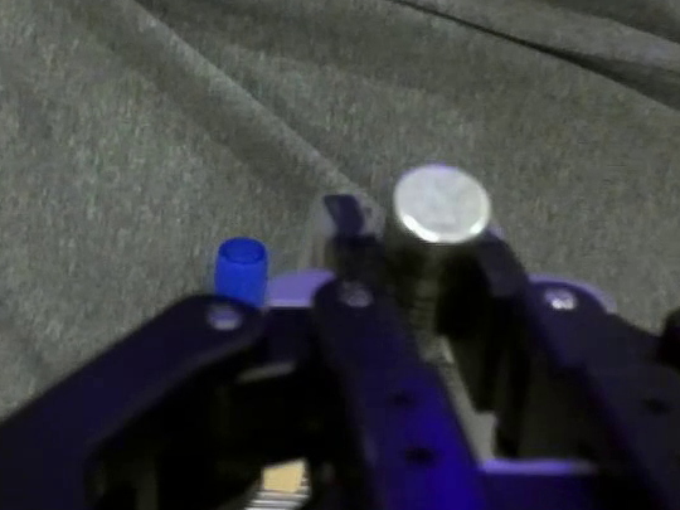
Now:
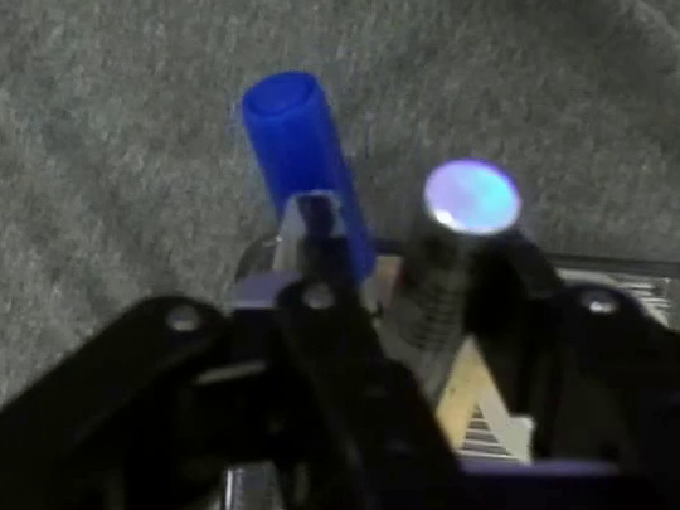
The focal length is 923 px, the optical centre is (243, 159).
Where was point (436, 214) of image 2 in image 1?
moved
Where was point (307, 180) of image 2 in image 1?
hidden
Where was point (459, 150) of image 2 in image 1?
hidden
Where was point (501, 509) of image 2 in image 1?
on the gripper
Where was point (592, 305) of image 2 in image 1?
on the gripper
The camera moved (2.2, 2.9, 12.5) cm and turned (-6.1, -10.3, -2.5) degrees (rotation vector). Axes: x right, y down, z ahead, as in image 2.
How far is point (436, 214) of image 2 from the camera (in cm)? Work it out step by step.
Same point in image 1: it moved, so can't triangulate
Estimated depth ~ 15.1 cm
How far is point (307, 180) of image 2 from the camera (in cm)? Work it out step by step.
Same point in image 1: hidden, so can't triangulate
Estimated depth ~ 17.9 cm
